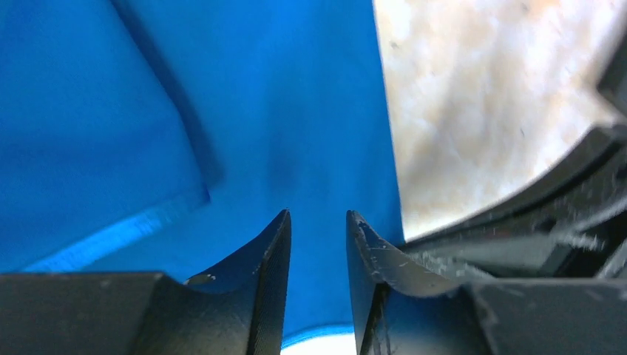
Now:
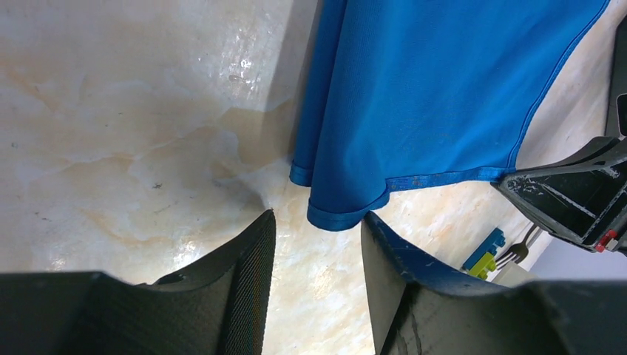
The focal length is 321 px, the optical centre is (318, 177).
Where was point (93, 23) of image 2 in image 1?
out of view
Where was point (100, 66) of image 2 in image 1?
out of view
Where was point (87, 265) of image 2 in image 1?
out of view
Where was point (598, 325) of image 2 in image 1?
on the gripper
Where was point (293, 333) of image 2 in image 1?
out of view
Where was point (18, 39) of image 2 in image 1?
out of view
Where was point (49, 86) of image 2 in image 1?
out of view
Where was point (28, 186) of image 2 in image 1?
out of view
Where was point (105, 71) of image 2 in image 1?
out of view
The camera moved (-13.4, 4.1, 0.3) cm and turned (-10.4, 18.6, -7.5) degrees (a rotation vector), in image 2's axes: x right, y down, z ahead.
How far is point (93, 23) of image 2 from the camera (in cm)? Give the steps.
Match in image 1: out of view, so can't triangulate
Depth: about 8.3 cm
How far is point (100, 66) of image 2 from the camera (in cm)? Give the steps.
Match in image 1: out of view, so can't triangulate
Depth: about 8.8 cm
